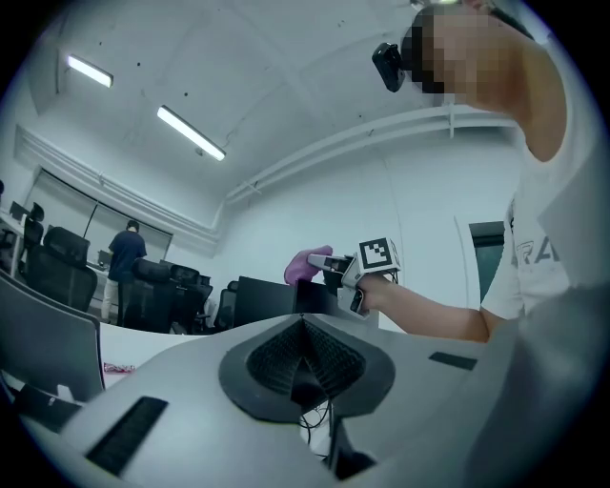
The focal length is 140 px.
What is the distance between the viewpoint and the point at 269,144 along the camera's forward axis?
2.210 meters

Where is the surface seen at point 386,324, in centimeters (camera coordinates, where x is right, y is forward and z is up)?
(69.1, 98.4, -66.1)

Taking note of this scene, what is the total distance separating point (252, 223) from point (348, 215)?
1.872 metres

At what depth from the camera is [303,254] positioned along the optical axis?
367mm

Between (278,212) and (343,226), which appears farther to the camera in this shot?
(278,212)

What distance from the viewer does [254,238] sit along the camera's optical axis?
246.3cm

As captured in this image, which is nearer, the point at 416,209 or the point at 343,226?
the point at 416,209

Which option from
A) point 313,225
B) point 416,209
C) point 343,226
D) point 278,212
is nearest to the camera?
point 416,209

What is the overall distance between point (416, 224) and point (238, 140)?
2925 millimetres

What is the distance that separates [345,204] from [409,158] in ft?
3.213

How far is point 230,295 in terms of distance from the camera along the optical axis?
76.29 inches

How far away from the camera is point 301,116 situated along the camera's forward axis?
170.7cm

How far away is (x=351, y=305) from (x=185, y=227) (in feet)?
11.668

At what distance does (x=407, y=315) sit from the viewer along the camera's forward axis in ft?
0.645

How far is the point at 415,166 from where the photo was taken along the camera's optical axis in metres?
1.258

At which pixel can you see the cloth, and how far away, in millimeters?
(300, 271), 351 millimeters

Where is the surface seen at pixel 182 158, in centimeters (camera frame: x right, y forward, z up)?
(-255.4, 228.6, 182.8)

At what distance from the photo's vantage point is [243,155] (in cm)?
243.0
